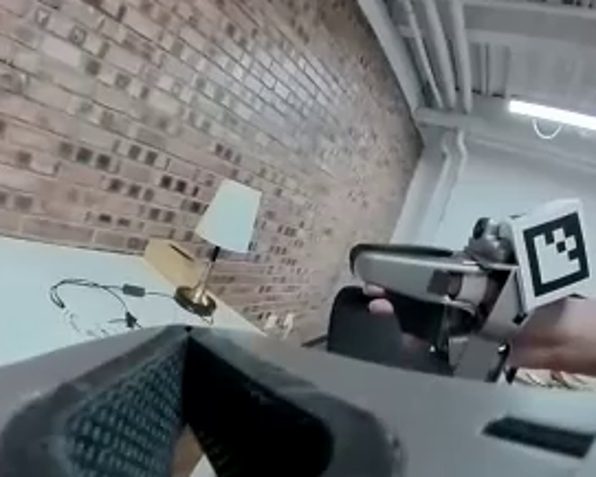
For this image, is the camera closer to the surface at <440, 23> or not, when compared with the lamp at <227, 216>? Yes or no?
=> no
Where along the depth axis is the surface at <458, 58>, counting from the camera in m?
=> 2.34 metres
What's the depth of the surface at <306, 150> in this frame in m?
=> 1.78 metres
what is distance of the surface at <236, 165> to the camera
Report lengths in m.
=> 1.35 metres
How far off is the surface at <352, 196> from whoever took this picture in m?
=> 2.61 metres
